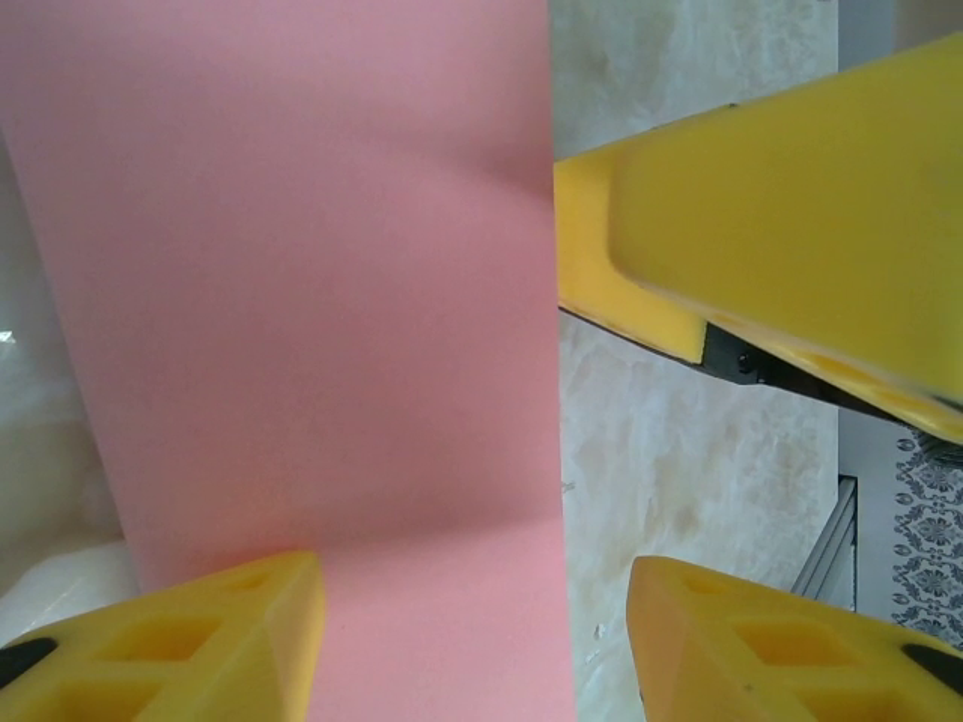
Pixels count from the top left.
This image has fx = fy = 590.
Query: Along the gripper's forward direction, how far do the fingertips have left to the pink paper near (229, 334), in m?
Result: 0.013 m from the fingertips.
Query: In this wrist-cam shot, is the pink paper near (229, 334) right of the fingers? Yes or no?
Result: No
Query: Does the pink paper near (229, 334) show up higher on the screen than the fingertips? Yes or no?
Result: Yes.
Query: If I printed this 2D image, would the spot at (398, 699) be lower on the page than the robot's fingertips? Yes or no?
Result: Yes.
